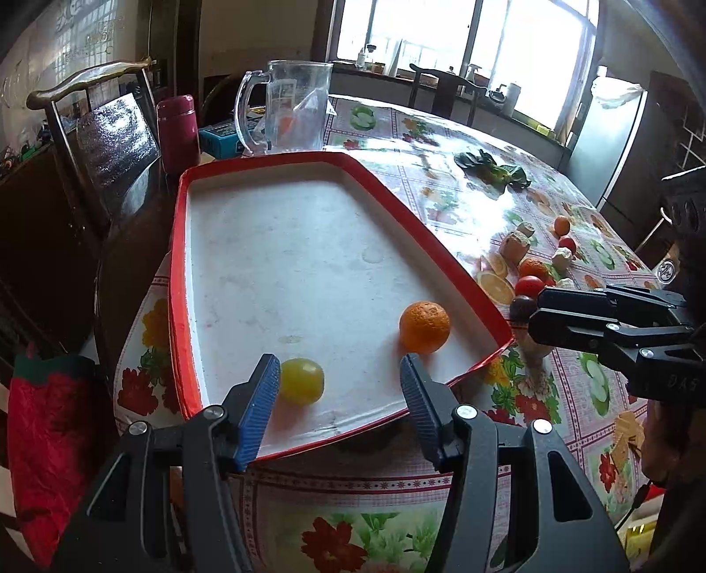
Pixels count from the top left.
The surface at [357, 76] farther than the yellow-green fruit at [302, 381] by in cm?
Approximately 110.8cm
Work out how far the surface at [133, 232] is from the camera's viewpoint. Use cm.
Approximately 26.6cm
Need depth of the red-rimmed white tray at [423, 239] from the camera. Use cm.
Approximately 23.4cm
Tell me how far into the scene the surface at [302, 365] sits, measured from the camera. Use cm.
Approximately 13.9cm
Estimate how far from the lens the surface at [213, 438] is. Use cm.
Approximately 6.5cm
Check whether the distance from the camera to the surface at [293, 337] is below 10cm.
No
